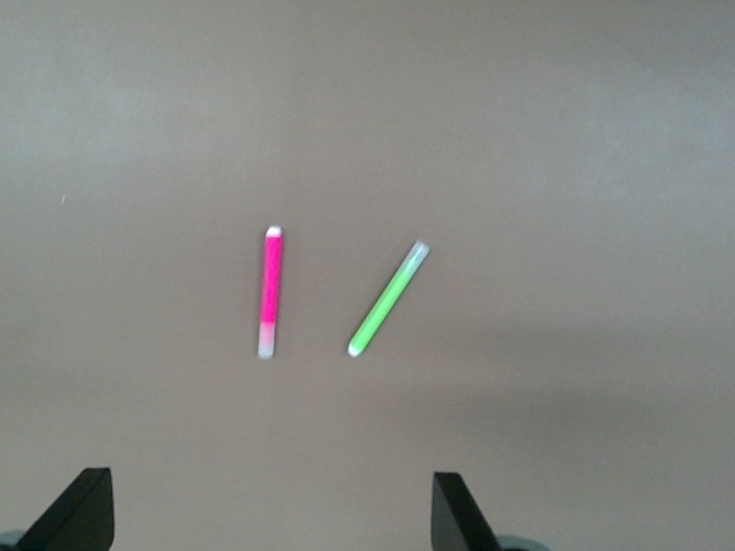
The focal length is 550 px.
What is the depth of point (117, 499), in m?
0.60
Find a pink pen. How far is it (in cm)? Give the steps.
Position in the image: (274, 235)
Edge pixels: (266, 358), (274, 226)
Size in pixels = sqrt((274 - 266)**2 + (358 - 226)**2) = 132 px
True size ~ 13.6 cm
Depth = focal length * true size / size in pixels = 550 * 13.6 / 132 = 56.7 cm
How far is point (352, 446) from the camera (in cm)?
58.8
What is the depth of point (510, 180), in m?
0.54
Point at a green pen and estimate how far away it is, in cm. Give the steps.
Position in the image: (418, 253)
Edge pixels: (351, 354), (423, 245)
Size in pixels = sqrt((423 - 351)**2 + (354 - 245)**2) = 131 px
True size ~ 13.3 cm
Depth = focal length * true size / size in pixels = 550 * 13.3 / 131 = 55.8 cm
